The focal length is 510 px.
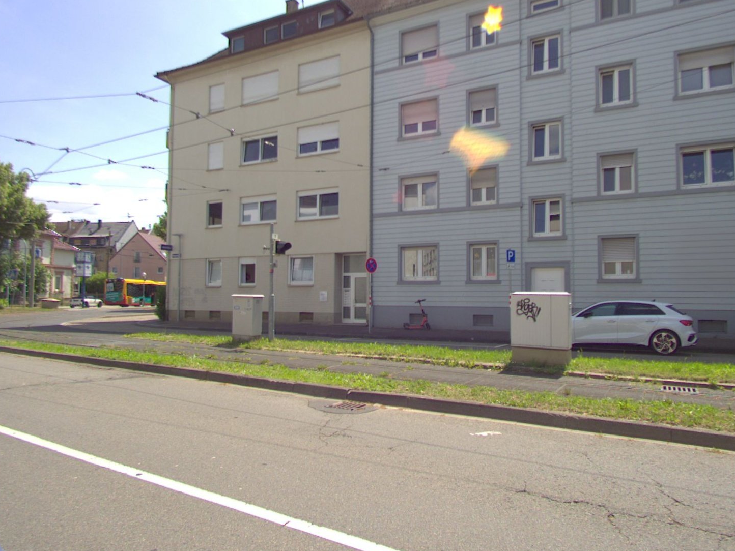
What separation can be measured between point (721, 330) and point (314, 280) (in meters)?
15.5

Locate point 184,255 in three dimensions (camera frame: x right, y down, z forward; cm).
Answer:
(-989, -105, 2740)

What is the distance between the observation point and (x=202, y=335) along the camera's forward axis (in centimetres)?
1421

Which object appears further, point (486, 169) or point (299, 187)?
point (299, 187)

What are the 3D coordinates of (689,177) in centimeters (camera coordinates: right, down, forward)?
(1068, -315, 1680)

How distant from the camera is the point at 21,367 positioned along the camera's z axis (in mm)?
8111

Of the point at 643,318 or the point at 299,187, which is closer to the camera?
the point at 643,318

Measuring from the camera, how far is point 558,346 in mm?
10148

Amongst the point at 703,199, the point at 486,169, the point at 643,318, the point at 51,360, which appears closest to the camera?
the point at 51,360

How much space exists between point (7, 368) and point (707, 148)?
24.1m

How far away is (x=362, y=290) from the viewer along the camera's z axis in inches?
910

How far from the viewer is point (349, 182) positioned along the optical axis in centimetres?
2279

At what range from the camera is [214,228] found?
26.5 metres

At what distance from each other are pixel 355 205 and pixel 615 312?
12160 millimetres

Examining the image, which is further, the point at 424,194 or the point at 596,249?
the point at 424,194

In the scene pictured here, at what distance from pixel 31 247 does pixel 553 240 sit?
54.1 m

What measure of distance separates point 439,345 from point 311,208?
14.2m

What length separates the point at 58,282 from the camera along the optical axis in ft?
218

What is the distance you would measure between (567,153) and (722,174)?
485 cm

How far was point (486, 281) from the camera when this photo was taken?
780 inches

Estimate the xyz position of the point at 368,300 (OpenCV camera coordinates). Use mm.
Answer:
(46, 1070, 22172)

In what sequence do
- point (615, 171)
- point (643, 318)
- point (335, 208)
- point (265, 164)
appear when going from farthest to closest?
1. point (265, 164)
2. point (335, 208)
3. point (615, 171)
4. point (643, 318)

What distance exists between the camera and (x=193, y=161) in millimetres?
27179
